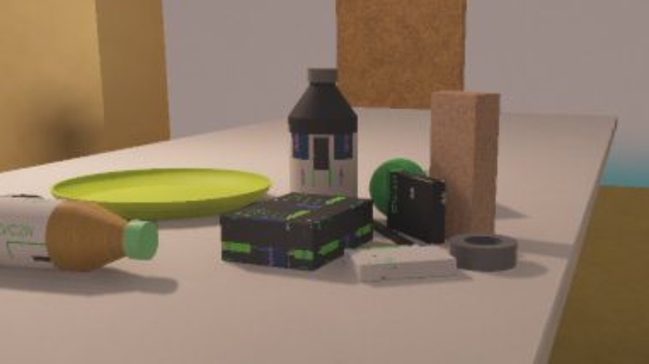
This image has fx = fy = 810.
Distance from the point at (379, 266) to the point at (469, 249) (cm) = 8
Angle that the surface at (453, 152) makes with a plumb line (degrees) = 0
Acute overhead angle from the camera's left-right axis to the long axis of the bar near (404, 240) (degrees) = 73
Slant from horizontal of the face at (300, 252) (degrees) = 90
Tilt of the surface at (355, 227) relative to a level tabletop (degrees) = 90
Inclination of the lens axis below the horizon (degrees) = 9
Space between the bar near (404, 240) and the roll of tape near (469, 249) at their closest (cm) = 5
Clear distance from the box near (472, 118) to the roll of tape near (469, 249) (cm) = 4
